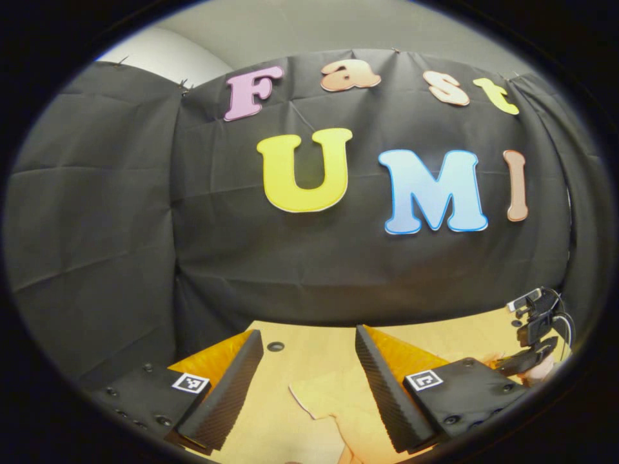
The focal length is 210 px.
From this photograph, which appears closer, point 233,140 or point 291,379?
point 291,379

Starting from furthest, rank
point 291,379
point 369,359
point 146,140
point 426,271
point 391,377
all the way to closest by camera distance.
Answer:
point 146,140, point 426,271, point 291,379, point 369,359, point 391,377

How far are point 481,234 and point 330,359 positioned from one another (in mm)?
749

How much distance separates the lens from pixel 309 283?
2.427 ft

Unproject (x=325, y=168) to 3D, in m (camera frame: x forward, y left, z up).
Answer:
(0.785, -0.063, 0.288)

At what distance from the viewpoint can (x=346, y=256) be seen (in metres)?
0.718

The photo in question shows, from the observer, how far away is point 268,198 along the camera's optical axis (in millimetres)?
809

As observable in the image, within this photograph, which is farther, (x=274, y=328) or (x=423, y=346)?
(x=274, y=328)

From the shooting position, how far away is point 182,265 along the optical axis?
2.925 ft

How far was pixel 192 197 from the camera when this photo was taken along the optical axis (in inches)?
36.08

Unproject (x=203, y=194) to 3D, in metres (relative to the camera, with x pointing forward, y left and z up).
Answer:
(0.900, 0.518, 0.211)

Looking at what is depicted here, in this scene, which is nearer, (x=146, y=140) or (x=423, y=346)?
(x=423, y=346)

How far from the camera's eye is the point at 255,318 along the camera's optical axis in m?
0.790

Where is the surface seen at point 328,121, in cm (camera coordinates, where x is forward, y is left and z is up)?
(83.2, -8.9, 58.6)

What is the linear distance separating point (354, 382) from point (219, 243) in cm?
78.7

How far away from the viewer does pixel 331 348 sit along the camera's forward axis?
1.886 ft

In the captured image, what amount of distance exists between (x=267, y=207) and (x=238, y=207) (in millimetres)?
141

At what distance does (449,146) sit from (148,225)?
145.0 cm

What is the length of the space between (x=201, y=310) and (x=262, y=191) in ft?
2.356

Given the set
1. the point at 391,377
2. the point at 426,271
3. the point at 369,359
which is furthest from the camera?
the point at 426,271

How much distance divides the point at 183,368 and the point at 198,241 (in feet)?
3.026

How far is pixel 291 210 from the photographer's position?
786mm

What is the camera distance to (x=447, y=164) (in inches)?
25.50
